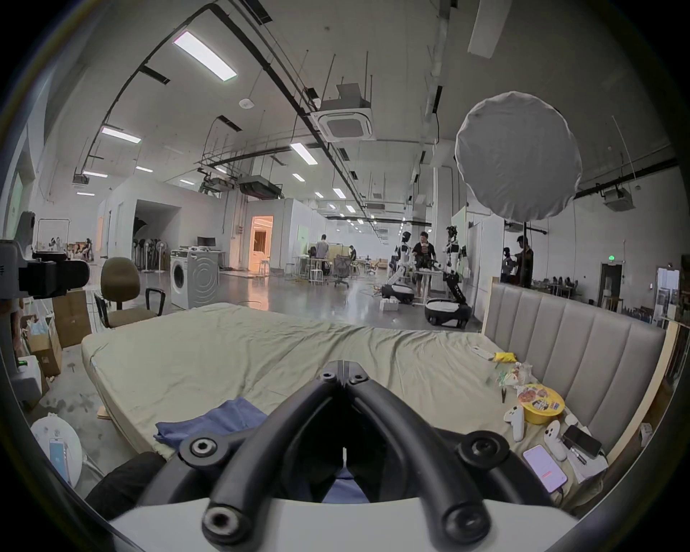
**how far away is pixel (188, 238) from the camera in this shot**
590 centimeters.

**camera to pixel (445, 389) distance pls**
59 centimeters.

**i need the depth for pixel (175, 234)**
552 centimeters.

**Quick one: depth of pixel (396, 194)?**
776 centimeters.

